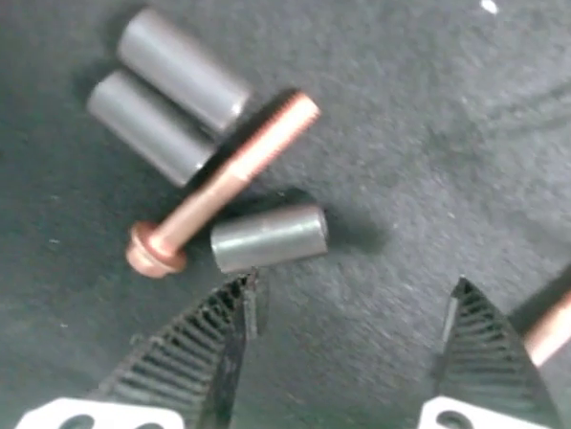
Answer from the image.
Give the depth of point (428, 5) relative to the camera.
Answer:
It's 124 millimetres away.
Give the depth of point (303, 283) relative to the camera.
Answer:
It's 172 millimetres away.
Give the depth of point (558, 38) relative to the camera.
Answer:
It's 121 millimetres away.
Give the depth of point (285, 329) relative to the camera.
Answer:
It's 183 millimetres away.
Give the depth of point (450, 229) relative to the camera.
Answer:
It's 149 millimetres away.
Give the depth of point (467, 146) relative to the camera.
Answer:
It's 138 millimetres away.
